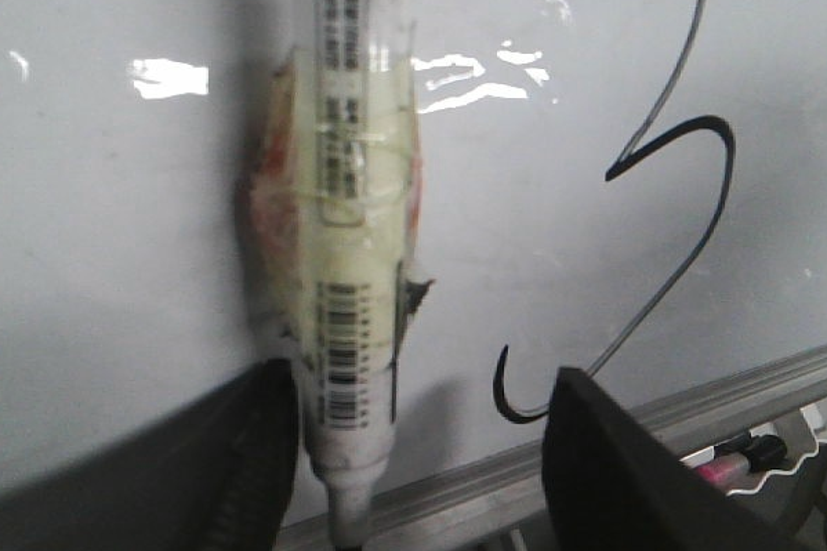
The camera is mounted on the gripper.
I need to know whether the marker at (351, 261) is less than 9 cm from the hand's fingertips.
Yes
